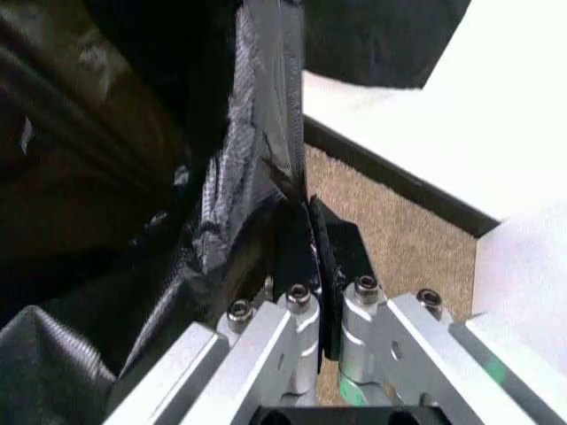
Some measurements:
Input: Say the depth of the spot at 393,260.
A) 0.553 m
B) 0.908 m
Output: A)
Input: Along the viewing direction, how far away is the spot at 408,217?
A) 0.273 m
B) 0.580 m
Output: B)
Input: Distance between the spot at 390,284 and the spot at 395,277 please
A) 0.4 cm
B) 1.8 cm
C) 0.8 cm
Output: B)
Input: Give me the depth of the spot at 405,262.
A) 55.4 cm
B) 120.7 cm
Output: A)
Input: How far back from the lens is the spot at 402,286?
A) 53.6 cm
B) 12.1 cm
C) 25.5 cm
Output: A)
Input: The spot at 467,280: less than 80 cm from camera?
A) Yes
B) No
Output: A)
